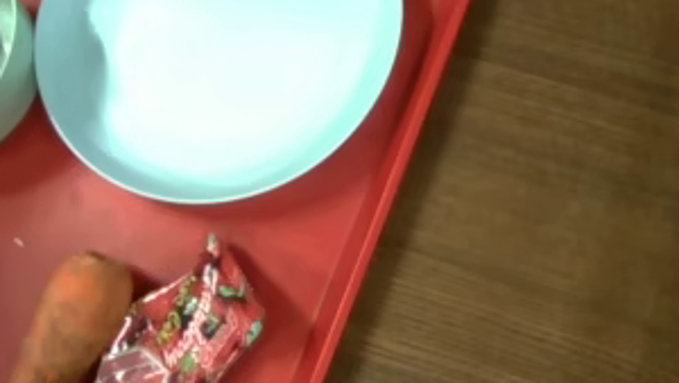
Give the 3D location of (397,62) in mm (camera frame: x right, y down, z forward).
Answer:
(28, -63, 356)

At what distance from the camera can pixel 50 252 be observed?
1.191 ft

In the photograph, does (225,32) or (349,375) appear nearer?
(349,375)

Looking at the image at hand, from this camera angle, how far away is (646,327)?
32.0 cm

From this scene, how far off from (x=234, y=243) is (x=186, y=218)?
27 millimetres

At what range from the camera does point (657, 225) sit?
1.077 ft

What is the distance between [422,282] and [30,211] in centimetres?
19.7

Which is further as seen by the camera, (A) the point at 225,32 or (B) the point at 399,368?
(A) the point at 225,32

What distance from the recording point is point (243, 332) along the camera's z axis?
1.061 feet

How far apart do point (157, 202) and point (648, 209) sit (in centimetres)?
23.1

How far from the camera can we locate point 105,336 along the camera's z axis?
0.323 m

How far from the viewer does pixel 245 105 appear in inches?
14.30

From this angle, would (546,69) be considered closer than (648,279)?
No

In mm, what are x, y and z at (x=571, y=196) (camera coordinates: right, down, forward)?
(107, 2, 337)

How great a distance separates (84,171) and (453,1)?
20.1 cm

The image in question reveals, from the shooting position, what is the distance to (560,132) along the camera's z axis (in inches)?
13.54

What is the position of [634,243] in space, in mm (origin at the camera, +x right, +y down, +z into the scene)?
(133, 23, 328)

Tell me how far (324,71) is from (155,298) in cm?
13.3

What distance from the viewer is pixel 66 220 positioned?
1.201ft

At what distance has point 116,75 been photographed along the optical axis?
14.84 inches
